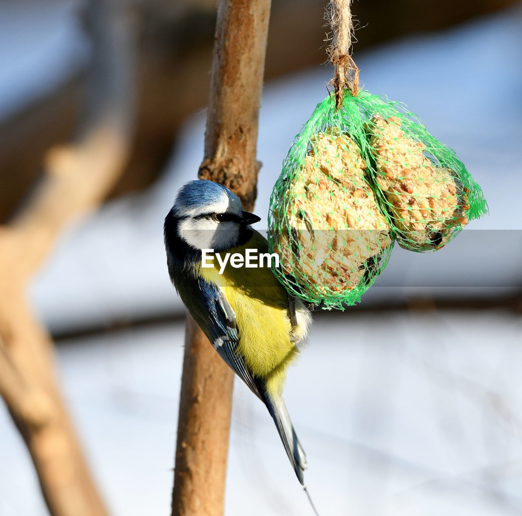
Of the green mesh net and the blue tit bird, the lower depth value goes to the green mesh net.
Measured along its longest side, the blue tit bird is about 12.3 centimeters.
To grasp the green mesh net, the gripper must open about 7.0 centimeters.
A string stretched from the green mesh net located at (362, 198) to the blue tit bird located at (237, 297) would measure 6.8 centimeters.
